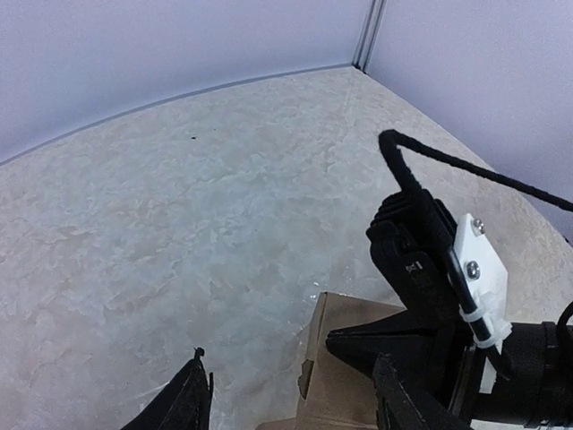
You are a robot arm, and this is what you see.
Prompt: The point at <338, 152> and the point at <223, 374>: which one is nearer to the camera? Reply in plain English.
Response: Should be the point at <223, 374>.

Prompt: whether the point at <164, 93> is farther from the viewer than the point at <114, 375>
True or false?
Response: true

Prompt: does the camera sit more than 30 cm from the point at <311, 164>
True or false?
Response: true

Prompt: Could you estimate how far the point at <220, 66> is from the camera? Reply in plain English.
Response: 54.5 cm, roughly.

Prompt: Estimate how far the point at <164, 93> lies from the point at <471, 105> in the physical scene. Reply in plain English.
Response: ~61.6 cm

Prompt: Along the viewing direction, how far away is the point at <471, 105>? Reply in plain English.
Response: Depth: 56.7 cm.

